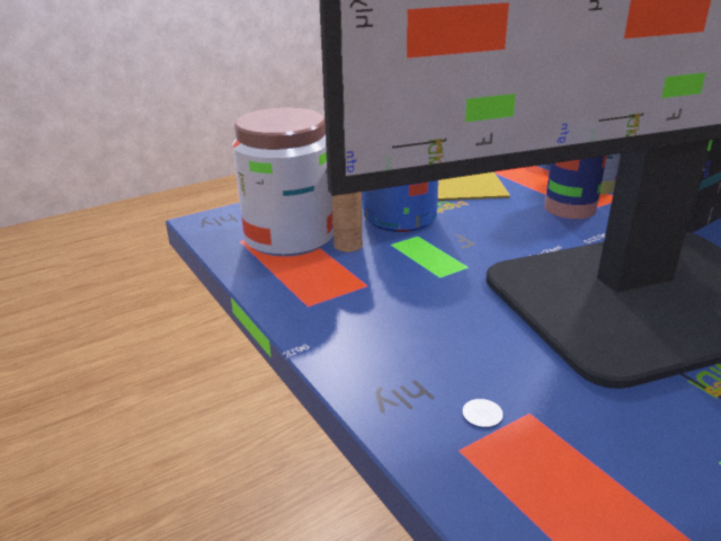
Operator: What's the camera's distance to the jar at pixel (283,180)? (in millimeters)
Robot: approximately 542 millimeters
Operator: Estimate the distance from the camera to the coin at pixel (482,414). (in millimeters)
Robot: approximately 395 millimeters
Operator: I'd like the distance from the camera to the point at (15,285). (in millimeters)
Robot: approximately 2056 millimeters
